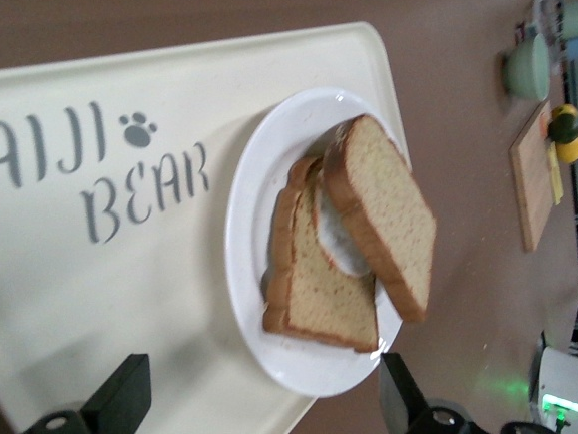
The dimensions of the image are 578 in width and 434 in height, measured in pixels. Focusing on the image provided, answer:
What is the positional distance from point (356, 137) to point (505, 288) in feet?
1.94

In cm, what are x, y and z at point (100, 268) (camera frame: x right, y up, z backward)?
(-9.6, -2.6, -19.9)

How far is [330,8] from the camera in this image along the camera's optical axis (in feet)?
1.12

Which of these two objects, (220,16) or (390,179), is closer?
(220,16)

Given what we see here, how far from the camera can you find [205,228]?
0.810ft

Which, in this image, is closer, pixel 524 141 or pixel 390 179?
pixel 390 179

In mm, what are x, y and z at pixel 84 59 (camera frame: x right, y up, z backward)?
(-103, 79, -193)

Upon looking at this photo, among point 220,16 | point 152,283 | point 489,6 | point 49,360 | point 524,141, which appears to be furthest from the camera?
point 524,141

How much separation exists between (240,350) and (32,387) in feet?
0.41

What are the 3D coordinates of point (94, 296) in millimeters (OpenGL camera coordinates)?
(-98, -40, -196)

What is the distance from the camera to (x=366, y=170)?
264mm

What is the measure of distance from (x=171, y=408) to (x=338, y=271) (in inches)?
5.63

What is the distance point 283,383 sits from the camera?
0.809ft

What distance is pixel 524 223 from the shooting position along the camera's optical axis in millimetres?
787

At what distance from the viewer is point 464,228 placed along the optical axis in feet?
1.84

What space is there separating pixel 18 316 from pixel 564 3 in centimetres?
117.5

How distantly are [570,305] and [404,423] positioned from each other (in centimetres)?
139.9

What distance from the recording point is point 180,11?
23.5 cm

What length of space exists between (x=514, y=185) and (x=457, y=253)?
0.32 meters

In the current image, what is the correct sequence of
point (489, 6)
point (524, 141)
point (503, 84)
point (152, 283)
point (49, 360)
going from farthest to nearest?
point (524, 141) > point (503, 84) > point (489, 6) > point (152, 283) > point (49, 360)

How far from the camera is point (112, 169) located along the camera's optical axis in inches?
8.05

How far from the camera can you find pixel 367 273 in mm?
311

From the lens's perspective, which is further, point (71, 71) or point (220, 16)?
point (220, 16)
